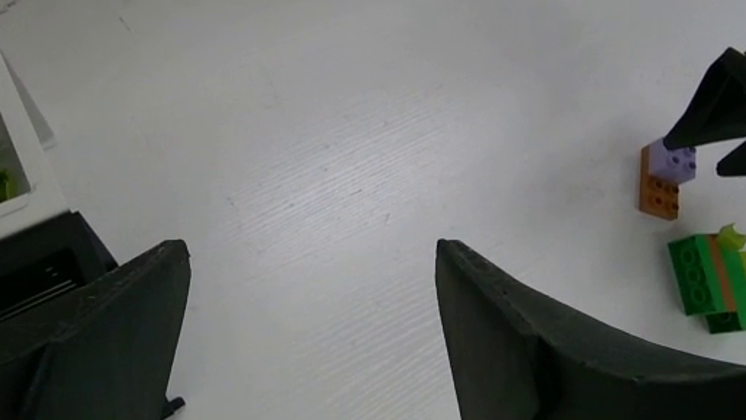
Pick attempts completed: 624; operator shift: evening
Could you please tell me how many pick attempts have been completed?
624 pick attempts
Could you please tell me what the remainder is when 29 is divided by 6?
The remainder is 5 when 29 is divided by 6.
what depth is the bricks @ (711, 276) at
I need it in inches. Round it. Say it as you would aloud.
eighteen inches
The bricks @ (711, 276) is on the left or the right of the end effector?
right
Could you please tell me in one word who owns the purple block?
Unknown
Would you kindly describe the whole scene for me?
The photo looks onto a pale, lightly scuffed surface that is mostly empty, with two dark gripper fingers at the bottom. On the right are some colourful toy building blocks, with dark pointed shapes reaching in above them. On the left edge, part of a white-rimmed container and a black object can be seen.
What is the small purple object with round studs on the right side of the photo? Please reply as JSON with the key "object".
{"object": "toy building block"}
